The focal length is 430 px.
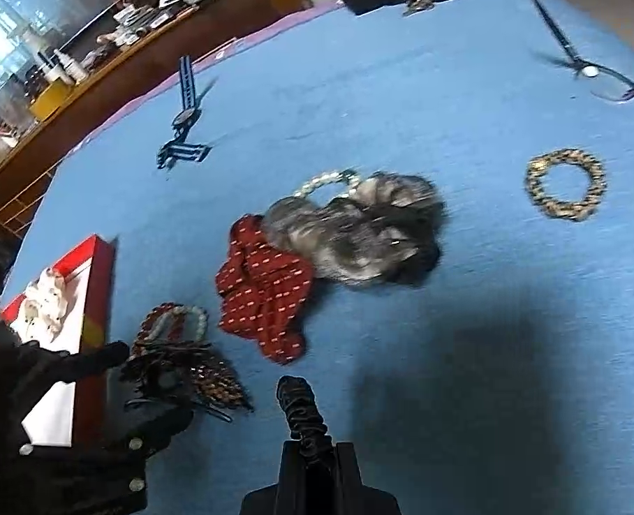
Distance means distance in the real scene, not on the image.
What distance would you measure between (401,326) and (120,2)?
1.01 m

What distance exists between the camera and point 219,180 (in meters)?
0.42

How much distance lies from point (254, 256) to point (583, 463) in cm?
20.3

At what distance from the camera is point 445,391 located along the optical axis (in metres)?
0.20

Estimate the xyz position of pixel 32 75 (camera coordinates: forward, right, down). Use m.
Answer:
(0.882, -0.730, -0.528)

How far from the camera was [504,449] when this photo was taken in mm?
173

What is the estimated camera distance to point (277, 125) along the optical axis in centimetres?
43.4

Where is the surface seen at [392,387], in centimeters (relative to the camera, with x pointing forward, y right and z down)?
(21.7, 4.0, 6.8)

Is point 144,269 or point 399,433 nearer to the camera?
point 399,433

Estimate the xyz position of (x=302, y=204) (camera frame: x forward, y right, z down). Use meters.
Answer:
(0.240, -0.008, -0.030)

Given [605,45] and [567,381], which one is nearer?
[567,381]

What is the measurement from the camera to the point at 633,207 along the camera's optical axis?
214mm

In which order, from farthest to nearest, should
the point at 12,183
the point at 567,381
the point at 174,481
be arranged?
1. the point at 12,183
2. the point at 174,481
3. the point at 567,381

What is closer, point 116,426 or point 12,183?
point 116,426

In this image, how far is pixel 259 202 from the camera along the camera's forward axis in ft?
1.20

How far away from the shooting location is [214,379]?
261 millimetres

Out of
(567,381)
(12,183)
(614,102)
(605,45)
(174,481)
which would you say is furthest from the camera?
(12,183)

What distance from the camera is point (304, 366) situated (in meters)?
0.25

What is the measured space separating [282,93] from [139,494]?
43.4 cm

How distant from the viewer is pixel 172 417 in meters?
0.23

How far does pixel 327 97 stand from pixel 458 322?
0.30m

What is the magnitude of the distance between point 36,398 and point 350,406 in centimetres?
19.2

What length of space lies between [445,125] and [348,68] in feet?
0.58
